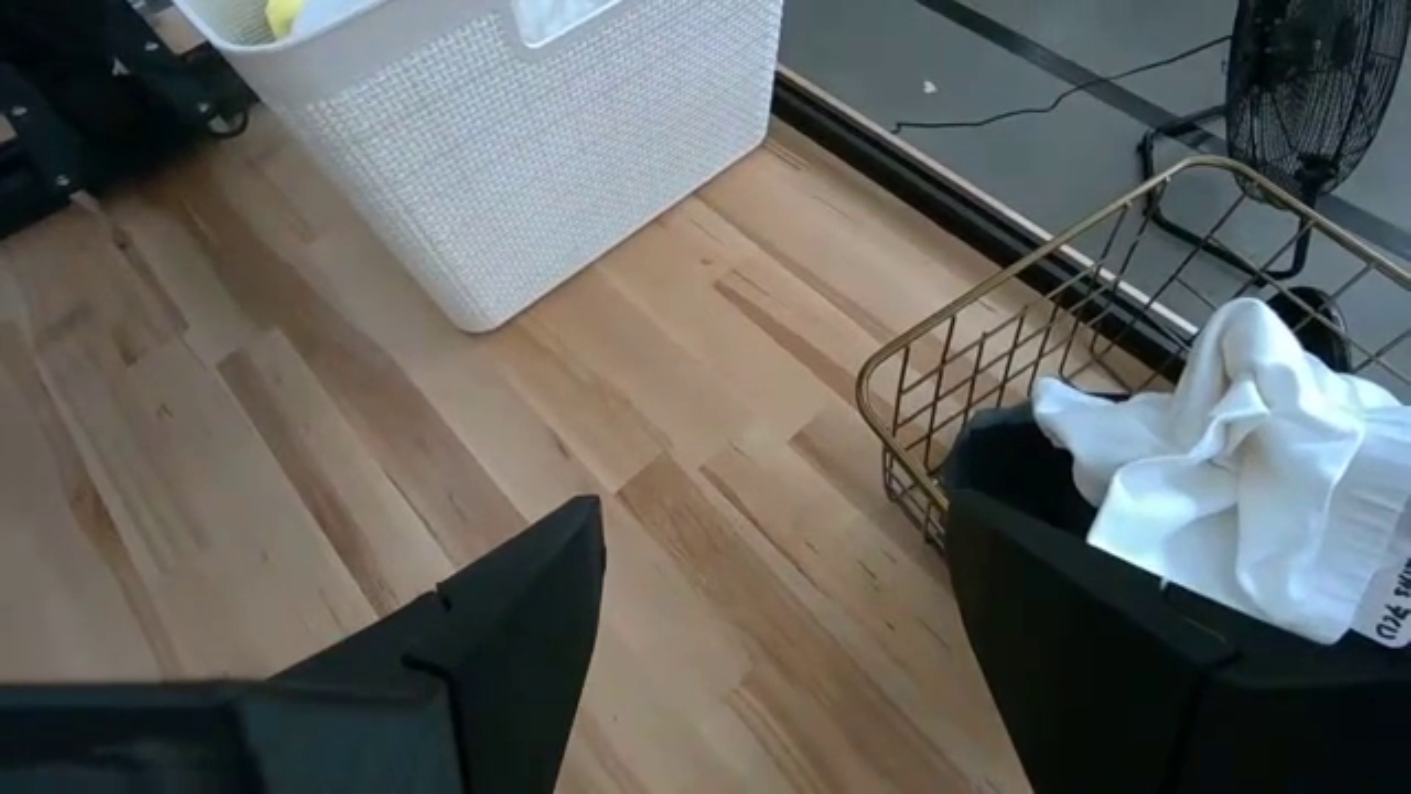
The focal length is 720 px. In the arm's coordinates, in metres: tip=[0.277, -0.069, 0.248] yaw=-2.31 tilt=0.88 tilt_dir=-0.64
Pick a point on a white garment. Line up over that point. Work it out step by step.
White garment: pixel (1242, 473)
Spot straight below the gripper: (807, 709)
Gap right in the picture ≈ 0.166 m
Gap up in the picture ≈ 0.069 m
Picture right, in the arm's axes = (cos(yaw), sin(yaw)) = (cos(-2.31), sin(-2.31)) = (-0.674, -0.739)
Picture up, in the arm's axes = (-sin(yaw), cos(yaw)) = (0.739, -0.674)
Move = gap right * picture right + gap up * picture up = 0.166 * (-0.674, -0.739) + 0.069 * (0.739, -0.674) = (-0.061, -0.169) m
Target = tip + move = (0.277, -0.069) + (-0.061, -0.169) = (0.216, -0.238) m
Distance to move = sqrt((-0.061)^2 + (-0.169)^2) = 0.180 m
Lined up to begin with (within 0.02 m)? 0.180 >= 0.02, so no
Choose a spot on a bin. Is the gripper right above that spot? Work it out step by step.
Bin: pixel (508, 146)
Spot straight below the gripper: (807, 709)
Gap right in the picture ≈ -0.131 m
Gap up in the picture ≈ 0.242 m
Picture right, in the arm's axes = (cos(yaw), sin(yaw)) = (cos(-2.31), sin(-2.31)) = (-0.674, -0.739)
Picture up, in the arm's axes = (-sin(yaw), cos(yaw)) = (0.739, -0.674)
Move = gap right * picture right + gap up * picture up = -0.131 * (-0.674, -0.739) + 0.242 * (0.739, -0.674) = (0.267, -0.066) m
Target = tip + move = (0.277, -0.069) + (0.267, -0.066) = (0.544, -0.135) m
Distance to move = sqrt(0.267^2 + (-0.066)^2) = 0.275 m
Lined up (within 0.02 m)? 0.275 >= 0.02, so no
